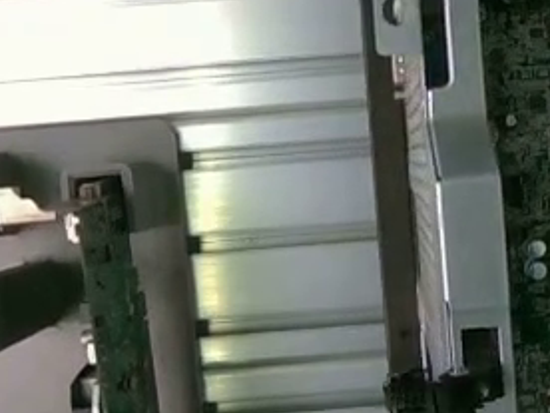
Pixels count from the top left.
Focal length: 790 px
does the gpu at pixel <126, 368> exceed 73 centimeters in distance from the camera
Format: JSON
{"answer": false}

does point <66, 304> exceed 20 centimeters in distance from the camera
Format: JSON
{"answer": true}

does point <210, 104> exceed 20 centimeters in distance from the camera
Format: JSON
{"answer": true}

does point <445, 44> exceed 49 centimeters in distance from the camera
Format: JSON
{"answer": false}

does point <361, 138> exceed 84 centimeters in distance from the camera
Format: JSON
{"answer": false}

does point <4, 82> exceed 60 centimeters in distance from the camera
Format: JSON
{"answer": false}

